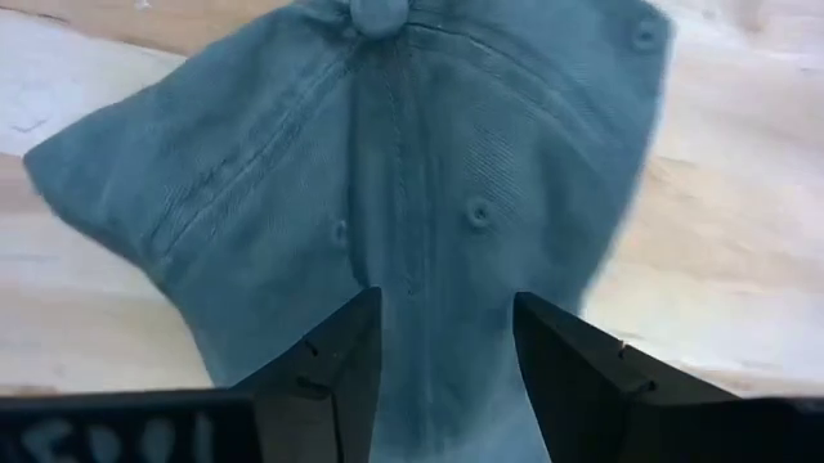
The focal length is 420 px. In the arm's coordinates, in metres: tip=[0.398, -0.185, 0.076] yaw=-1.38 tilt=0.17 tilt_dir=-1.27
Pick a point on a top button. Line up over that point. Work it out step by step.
Top button: pixel (384, 23)
Where the gripper would land: (434, 271)
Gap right in the picture ≈ -0.012 m
Gap up in the picture ≈ 0.073 m
Picture right, in the arm's axes = (cos(yaw), sin(yaw)) = (cos(-1.38), sin(-1.38)) = (0.190, -0.982)
Picture up, in the arm's axes = (-sin(yaw), cos(yaw)) = (0.982, 0.190)
Move = gap right × picture right + gap up × picture up = -0.012 × (0.190, -0.982) + 0.073 × (0.982, 0.190) = (0.069, 0.026) m
Target = tip + move = (0.398, -0.185) + (0.069, 0.026) = (0.467, -0.159) m
Length of the move = √(0.069² + 0.026²) = 0.074 m
Already lined up (within 0.02 m)? 0.074 ≥ 0.02, so no
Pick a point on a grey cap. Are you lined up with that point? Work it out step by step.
Grey cap: pixel (390, 145)
Where the gripper would land: (434, 271)
Gap right in the picture ≈ -0.012 m
Gap up in the picture ≈ 0.038 m
Picture right, in the arm's axes = (cos(yaw), sin(yaw)) = (cos(-1.38), sin(-1.38)) = (0.190, -0.982)
Picture up, in the arm's axes = (-sin(yaw), cos(yaw)) = (0.982, 0.190)
Move = gap right × picture right + gap up × picture up = -0.012 × (0.190, -0.982) + 0.038 × (0.982, 0.190) = (0.035, 0.019) m
Target = tip + move = (0.398, -0.185) + (0.035, 0.019) = (0.433, -0.166) m
Length of the move = √(0.035² + 0.019²) = 0.040 m
Lined up (within 0.02 m)? 0.040 ≥ 0.02, so no
